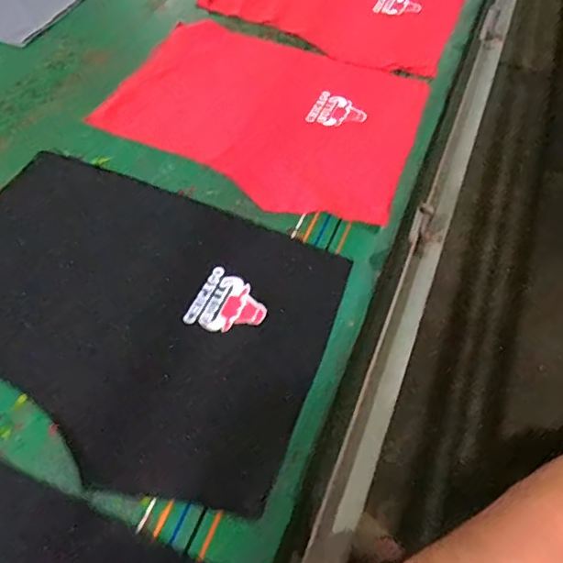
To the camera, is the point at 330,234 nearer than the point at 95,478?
No

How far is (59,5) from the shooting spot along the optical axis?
3.237 feet

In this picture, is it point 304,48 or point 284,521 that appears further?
point 304,48

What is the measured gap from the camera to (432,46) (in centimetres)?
107.3

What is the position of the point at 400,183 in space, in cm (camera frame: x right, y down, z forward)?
(17.2, -14.1, 76.5)

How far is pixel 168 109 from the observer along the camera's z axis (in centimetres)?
81.8

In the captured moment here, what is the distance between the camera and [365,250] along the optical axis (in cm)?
68.5

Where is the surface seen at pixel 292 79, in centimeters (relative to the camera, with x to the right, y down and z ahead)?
(1.9, -33.9, 88.8)

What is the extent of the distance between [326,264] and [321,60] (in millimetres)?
429

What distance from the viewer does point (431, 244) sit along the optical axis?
27.46 inches

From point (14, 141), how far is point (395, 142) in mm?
559

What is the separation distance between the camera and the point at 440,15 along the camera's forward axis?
108.7 cm

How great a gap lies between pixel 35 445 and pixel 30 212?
1.082 ft

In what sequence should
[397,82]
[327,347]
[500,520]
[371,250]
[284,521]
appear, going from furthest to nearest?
[397,82]
[371,250]
[327,347]
[284,521]
[500,520]

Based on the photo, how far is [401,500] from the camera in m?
0.514

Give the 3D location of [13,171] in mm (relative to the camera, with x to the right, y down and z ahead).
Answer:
(-372, -153, 735)

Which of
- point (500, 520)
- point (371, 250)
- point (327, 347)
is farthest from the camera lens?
point (371, 250)

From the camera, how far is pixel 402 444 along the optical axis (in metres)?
0.545

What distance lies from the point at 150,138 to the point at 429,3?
69.6 cm

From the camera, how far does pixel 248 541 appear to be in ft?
1.617

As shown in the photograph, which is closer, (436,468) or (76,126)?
(436,468)

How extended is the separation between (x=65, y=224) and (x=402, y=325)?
456mm

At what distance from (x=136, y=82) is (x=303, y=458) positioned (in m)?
0.637
